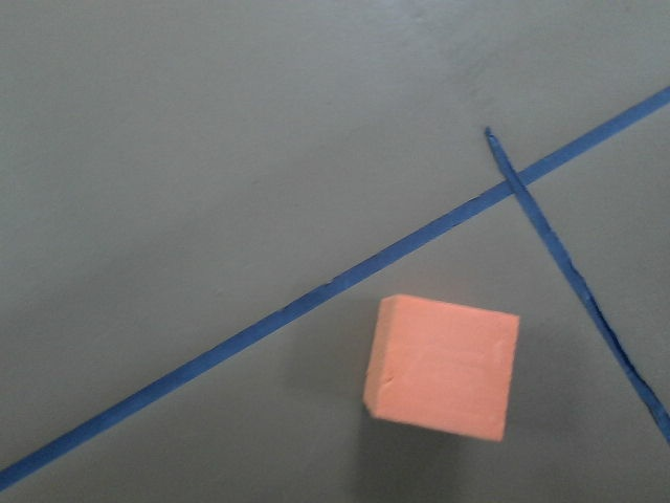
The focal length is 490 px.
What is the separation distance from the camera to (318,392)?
0.289m

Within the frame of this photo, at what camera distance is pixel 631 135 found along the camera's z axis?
12.48 inches

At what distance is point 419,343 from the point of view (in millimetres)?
235

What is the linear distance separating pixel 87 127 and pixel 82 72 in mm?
37

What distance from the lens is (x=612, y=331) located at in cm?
30.0

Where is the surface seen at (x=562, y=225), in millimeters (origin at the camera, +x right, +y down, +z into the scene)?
(143, -18, 307)

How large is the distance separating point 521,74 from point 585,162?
0.233 feet

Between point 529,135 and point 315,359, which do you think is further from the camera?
point 529,135

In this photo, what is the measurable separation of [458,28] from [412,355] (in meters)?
0.223

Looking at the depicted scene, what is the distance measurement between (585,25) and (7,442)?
447 millimetres

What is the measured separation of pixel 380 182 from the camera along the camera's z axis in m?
0.307

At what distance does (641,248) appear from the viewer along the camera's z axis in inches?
12.09

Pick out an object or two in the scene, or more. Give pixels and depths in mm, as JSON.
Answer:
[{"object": "orange block", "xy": [443, 366], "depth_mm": 233}]

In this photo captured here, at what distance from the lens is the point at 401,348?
23.4cm

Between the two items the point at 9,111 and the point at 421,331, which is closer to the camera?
the point at 421,331

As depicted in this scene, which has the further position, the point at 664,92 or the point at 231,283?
the point at 664,92

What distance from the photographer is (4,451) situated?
279 mm

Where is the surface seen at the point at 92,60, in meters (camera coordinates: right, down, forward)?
(-0.156, -0.125, 0.312)
